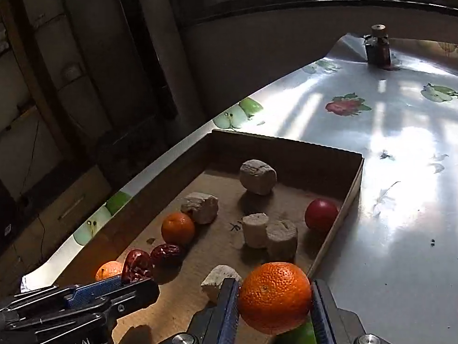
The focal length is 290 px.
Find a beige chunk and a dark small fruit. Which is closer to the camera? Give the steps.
Beige chunk: pixel (257, 175), depth ~ 27.3 cm
Dark small fruit: pixel (166, 255), depth ~ 23.7 cm
Depths: 23.7 < 27.3
Answer: dark small fruit
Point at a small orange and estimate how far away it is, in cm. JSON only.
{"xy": [275, 301], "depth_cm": 10.3}
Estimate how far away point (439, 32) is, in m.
0.864
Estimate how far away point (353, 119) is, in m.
0.388
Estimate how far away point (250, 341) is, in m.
0.189
